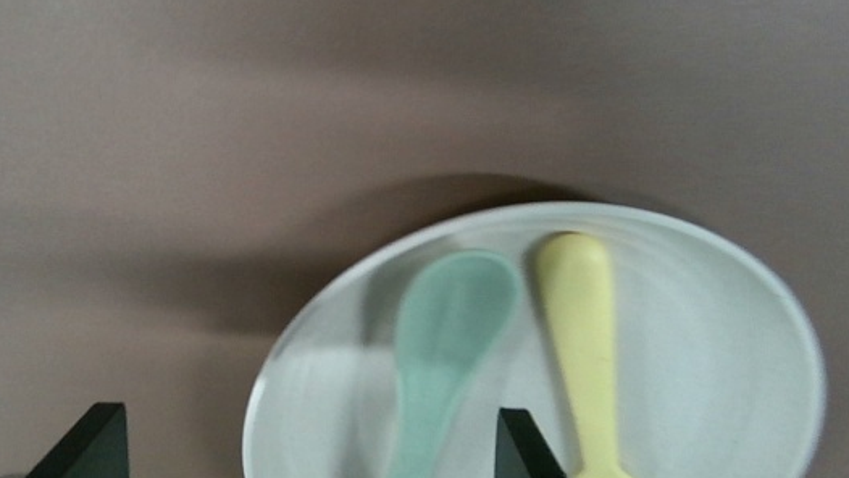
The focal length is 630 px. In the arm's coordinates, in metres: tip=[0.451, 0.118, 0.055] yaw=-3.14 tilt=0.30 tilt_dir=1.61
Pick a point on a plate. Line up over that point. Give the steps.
Plate: at (722, 368)
Going straight down, the gripper lands at: (319, 326)
Error right in the image ≈ 0.148 m
Error up in the image ≈ -0.025 m
Image right, in the arm's axes = (cos(yaw), sin(yaw)) = (cos(-3.14), sin(-3.14)) = (-1.000, -0.002)
Image up, in the arm's axes = (-sin(yaw), cos(yaw)) = (0.002, -1.000)
Move = error right × image right + error up × image up = 0.148 × (-1.000, -0.002) + (-0.025) × (0.002, -1.000) = (-0.148, 0.025) m
Goal = tip + move = (0.451, 0.118) + (-0.148, 0.025) = (0.303, 0.143) m
Length of the move = √((-0.148)² + 0.025²) = 0.150 m
Lined up before the move (within 0.02 m)? 0.150 ≥ 0.02, so no
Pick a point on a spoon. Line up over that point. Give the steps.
Spoon: at (455, 309)
Going straight down, the gripper lands at: (319, 326)
Error right in the image ≈ 0.046 m
Error up in the image ≈ 0.008 m
Image right, in the arm's axes = (cos(yaw), sin(yaw)) = (cos(-3.14), sin(-3.14)) = (-1.000, -0.002)
Image up, in the arm's axes = (-sin(yaw), cos(yaw)) = (0.002, -1.000)
Move = error right × image right + error up × image up = 0.046 × (-1.000, -0.002) + 0.008 × (0.002, -1.000) = (-0.046, -0.008) m
Goal = tip + move = (0.451, 0.118) + (-0.046, -0.008) = (0.405, 0.110) m
Length of the move = √((-0.046)² + (-0.008)²) = 0.047 m
Lined up before the move (within 0.02 m)? 0.047 ≥ 0.02, so no
